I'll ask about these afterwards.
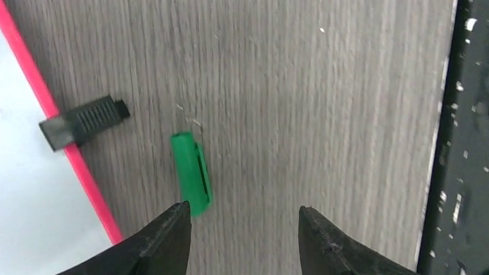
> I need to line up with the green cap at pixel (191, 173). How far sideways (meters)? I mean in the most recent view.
left by 0.026 m
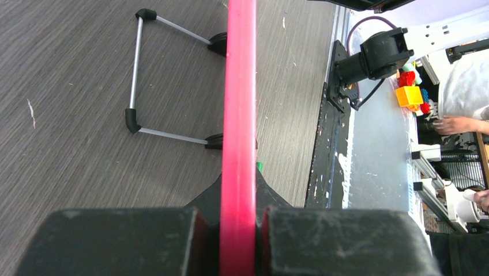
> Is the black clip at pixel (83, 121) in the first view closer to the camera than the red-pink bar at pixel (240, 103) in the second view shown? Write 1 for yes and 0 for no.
0
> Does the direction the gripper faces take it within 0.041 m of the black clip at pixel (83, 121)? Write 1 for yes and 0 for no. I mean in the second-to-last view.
0
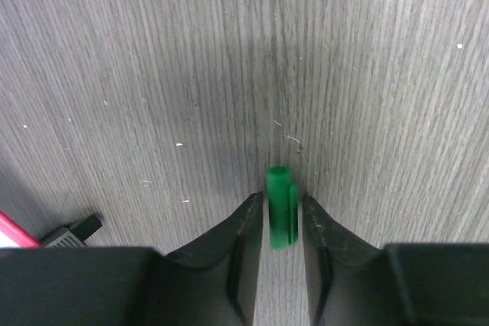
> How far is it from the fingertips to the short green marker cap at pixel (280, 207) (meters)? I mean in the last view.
0.011 m
